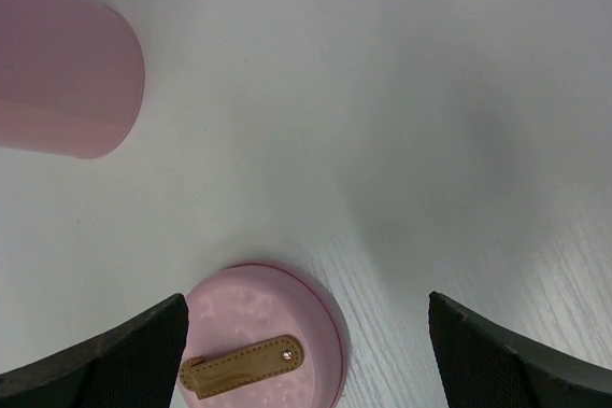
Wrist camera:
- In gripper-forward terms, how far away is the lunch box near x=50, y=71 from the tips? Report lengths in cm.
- 13.1 centimetres
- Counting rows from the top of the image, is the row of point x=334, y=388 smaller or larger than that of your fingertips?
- larger
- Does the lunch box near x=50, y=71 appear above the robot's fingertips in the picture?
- yes
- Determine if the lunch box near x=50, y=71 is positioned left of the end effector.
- yes
